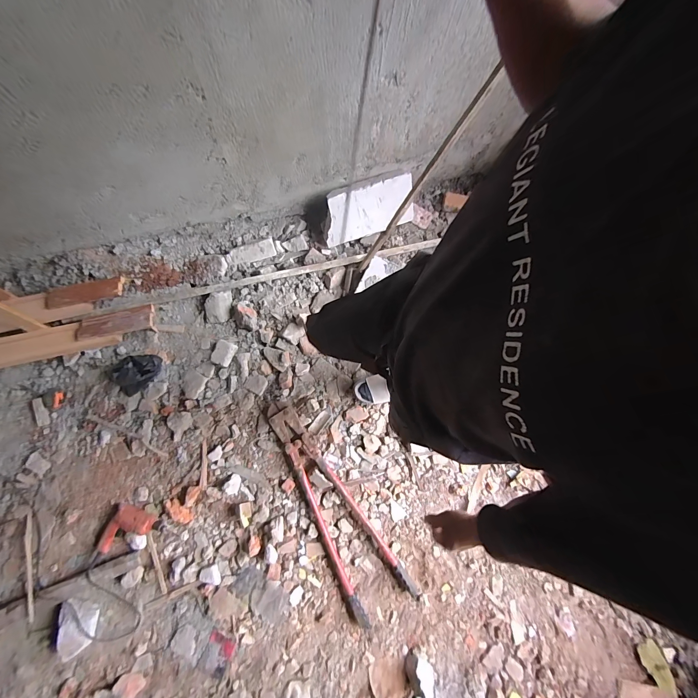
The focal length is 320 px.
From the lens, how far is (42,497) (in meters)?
1.22

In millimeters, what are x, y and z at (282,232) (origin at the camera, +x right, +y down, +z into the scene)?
(-289, -505, 1394)

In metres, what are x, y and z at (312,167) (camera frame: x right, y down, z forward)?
(-0.132, -0.661, 1.168)

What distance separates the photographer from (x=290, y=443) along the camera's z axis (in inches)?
48.67

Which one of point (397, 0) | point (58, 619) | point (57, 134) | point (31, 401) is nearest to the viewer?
point (397, 0)

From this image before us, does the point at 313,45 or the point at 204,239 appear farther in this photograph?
the point at 204,239

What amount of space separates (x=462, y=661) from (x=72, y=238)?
84.34 inches

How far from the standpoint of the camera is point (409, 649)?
118.6 cm

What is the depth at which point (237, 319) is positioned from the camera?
1369 millimetres

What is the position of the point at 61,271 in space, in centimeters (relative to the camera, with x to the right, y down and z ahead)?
(-116.0, -31.4, 129.3)

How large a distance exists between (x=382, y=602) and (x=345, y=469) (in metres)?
0.50

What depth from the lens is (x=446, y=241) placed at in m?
0.34

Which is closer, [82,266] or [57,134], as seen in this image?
[57,134]

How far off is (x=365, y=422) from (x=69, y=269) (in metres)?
1.35

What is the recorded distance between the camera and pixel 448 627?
3.952ft

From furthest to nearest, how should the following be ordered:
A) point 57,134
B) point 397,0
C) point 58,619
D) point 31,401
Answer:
point 31,401 → point 58,619 → point 57,134 → point 397,0

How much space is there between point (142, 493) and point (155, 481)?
0.06 metres

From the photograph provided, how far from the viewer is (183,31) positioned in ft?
2.28

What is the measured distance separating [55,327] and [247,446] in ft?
2.83

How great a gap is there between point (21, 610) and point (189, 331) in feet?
3.78

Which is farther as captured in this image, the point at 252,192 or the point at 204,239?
the point at 204,239

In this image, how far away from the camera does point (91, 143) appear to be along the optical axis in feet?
2.87

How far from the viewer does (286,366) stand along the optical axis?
130.8 cm
